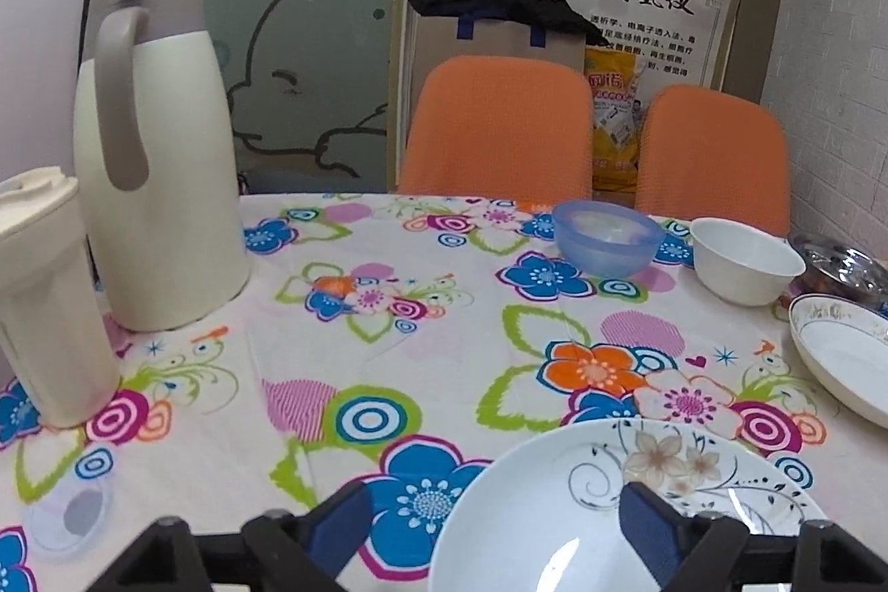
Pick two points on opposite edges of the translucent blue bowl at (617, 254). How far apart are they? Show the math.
Actual size ≈ 8.7 cm
Edge pixels: (554, 231), (657, 249)
Size in the image = sqrt((657 - 554)^2 + (249 - 231)^2) = 105 px
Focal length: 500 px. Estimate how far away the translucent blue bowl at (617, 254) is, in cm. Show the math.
Distance from the camera = focal length * actual size / size in the image = 500 * 8.7 / 105 = 41.4 cm
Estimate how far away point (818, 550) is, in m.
0.08
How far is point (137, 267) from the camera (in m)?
0.27
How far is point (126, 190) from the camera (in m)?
0.22
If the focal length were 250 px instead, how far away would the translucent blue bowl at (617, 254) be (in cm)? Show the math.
Distance from the camera = focal length * actual size / size in the image = 250 * 8.7 / 105 = 20.7 cm
